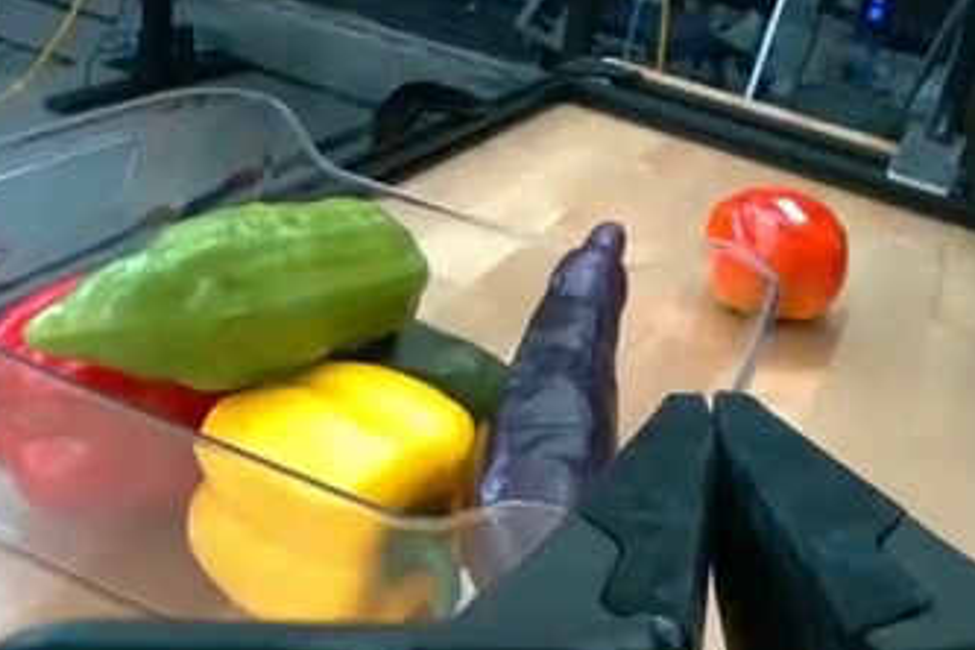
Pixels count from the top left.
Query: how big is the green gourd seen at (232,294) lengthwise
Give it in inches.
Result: About 4.4 inches
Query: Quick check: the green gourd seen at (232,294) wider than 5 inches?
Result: No
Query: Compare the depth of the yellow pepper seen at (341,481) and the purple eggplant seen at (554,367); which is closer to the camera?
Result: The yellow pepper
